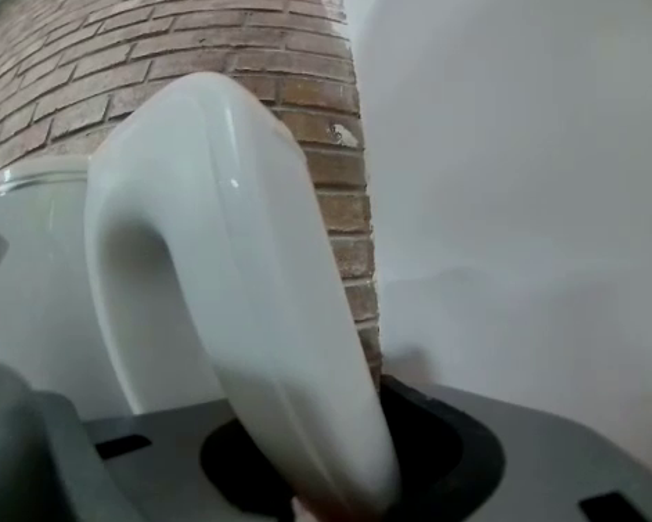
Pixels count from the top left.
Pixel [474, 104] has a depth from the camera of 4.5 inches.
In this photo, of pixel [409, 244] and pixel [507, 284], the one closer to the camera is pixel [507, 284].
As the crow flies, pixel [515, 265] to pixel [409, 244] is 4.4 inches.
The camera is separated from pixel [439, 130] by 6.0 inches.
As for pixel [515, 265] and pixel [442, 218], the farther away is pixel [442, 218].
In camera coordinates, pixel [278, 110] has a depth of 9.7 inches.
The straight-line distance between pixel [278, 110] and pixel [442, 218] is 9.5 inches.
